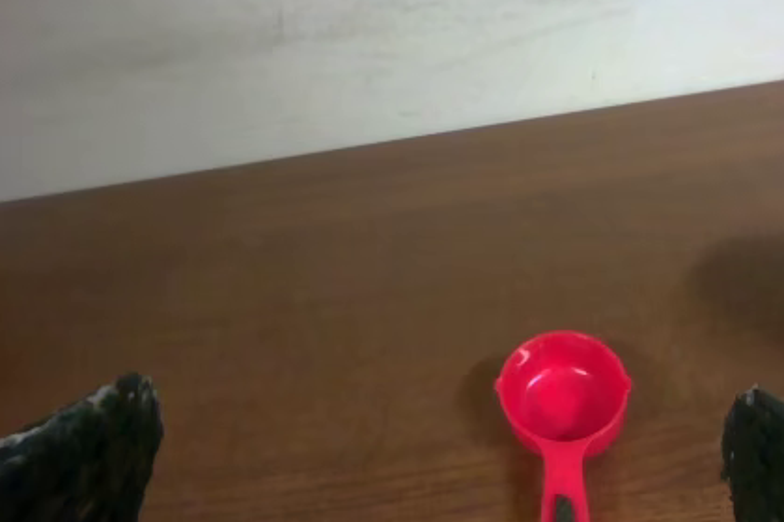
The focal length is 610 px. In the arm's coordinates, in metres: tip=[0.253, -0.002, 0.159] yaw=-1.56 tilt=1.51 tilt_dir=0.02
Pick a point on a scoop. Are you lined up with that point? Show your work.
Scoop: pixel (560, 383)
Where the gripper would land if lowered vertically: below the picture
Offset right in the picture ≈ 0.028 m
Offset up in the picture ≈ 0.156 m
Picture right, in the arm's axes = (cos(yaw), sin(yaw)) = (cos(-1.56), sin(-1.56)) = (0.011, -1.000)
Picture up, in the arm's axes = (-sin(yaw), cos(yaw)) = (1.000, 0.011)
Move = offset right * picture right + offset up * picture up = 0.028 * (0.011, -1.000) + 0.156 * (1.000, 0.011) = (0.156, -0.026) m
New position = tip + move = (0.253, -0.002) + (0.156, -0.026) = (0.409, -0.028) m
Distance to move = sqrt(0.156^2 + (-0.026)^2) = 0.158 m
Lined up (within 0.02 m)? 0.158 >= 0.02, so no
